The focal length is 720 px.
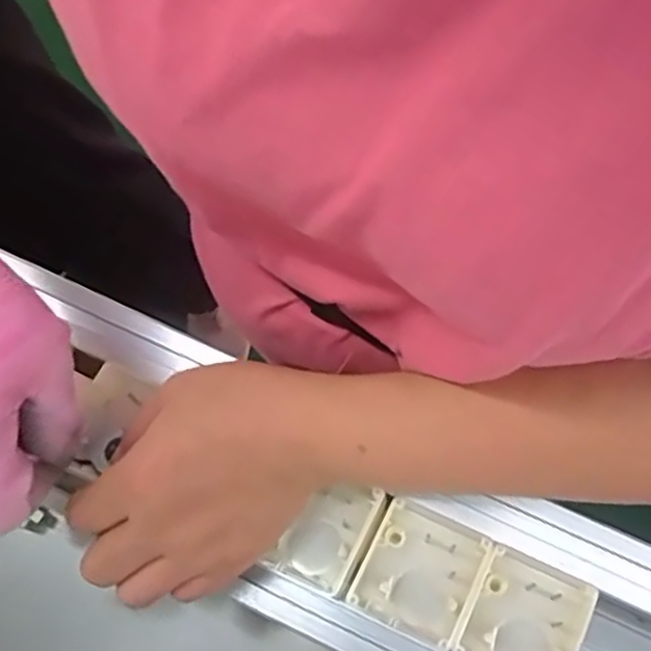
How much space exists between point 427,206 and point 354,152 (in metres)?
0.028

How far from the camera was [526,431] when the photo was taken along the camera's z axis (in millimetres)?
289

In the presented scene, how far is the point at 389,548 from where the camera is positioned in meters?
0.323

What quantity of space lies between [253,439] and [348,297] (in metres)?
0.071

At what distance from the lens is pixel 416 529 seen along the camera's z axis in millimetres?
323

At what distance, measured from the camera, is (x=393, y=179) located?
8.82 inches

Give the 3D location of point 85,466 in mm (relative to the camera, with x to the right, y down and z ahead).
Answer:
(-106, 66, 344)

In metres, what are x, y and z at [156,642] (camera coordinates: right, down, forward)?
(-0.192, 0.376, 0.865)

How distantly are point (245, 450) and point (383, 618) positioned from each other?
96 mm

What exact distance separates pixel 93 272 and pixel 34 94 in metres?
0.236

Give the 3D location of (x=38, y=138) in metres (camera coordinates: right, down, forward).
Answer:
(-0.347, -0.228, 0.972)

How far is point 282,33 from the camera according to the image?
8.46 inches

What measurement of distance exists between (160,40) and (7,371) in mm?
134

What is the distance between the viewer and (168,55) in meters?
0.233

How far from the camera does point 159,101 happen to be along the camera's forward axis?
245 mm

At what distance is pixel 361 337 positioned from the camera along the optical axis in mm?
361

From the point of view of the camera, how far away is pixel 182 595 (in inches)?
12.21
